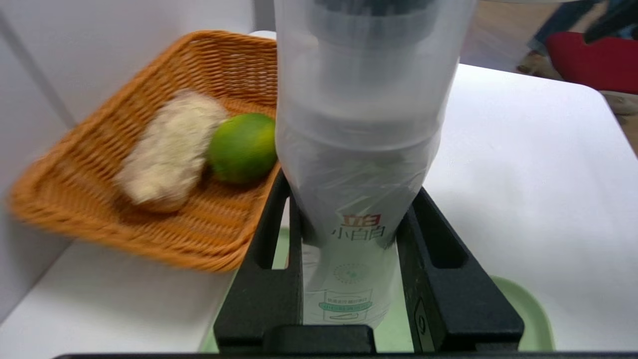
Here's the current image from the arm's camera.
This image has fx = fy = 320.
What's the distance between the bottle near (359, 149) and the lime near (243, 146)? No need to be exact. 22 cm
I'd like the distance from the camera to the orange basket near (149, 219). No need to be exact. 31 cm
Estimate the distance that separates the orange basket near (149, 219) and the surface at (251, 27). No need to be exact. 44 cm
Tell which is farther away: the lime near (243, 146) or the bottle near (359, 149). The lime
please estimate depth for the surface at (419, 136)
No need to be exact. 10 cm
